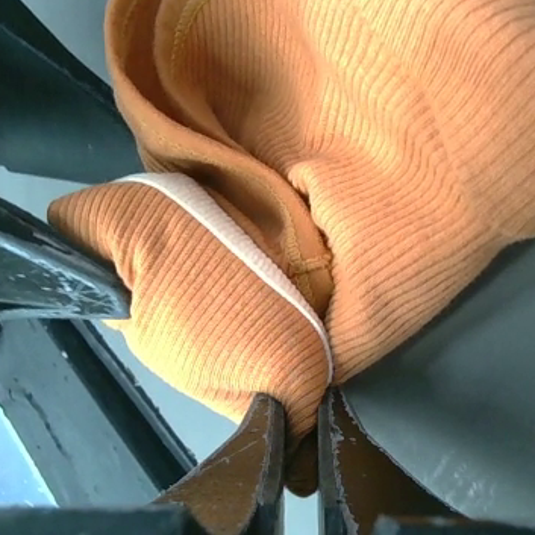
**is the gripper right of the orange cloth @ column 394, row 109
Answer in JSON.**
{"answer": false}

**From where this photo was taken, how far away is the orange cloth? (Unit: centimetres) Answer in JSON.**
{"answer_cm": 10.7}

